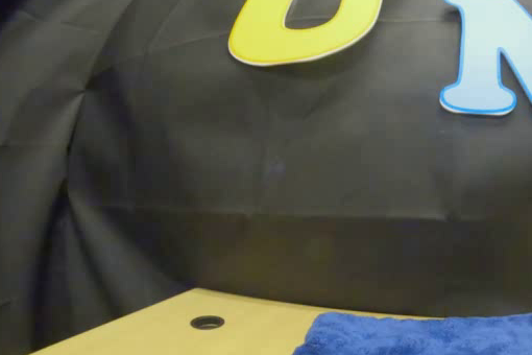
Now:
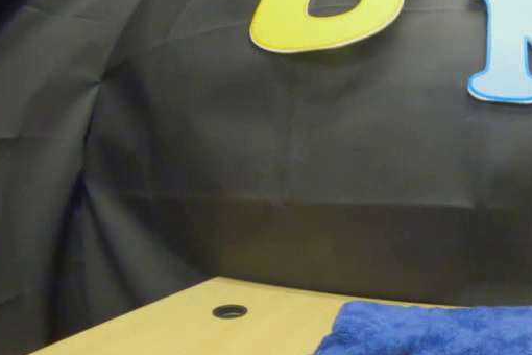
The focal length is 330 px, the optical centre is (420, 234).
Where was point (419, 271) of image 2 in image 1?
[392, 283]
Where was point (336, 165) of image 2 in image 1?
[310, 177]
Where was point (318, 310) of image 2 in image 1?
[293, 321]
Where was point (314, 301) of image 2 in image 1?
[289, 312]
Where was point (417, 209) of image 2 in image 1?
[389, 221]
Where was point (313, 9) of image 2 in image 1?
[290, 21]
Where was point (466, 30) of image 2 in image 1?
[440, 42]
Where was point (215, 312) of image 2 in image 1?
[193, 323]
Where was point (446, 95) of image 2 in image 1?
[419, 107]
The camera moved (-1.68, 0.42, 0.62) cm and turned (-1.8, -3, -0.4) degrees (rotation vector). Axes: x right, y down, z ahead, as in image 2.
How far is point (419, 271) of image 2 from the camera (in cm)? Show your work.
In image 1: (392, 283)
Lens distortion: too large to triangulate
Depth by eye ≈ 54.6 cm
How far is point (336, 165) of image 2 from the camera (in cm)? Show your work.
In image 1: (310, 177)
Lens distortion: too large to triangulate
Depth by eye ≈ 52.6 cm
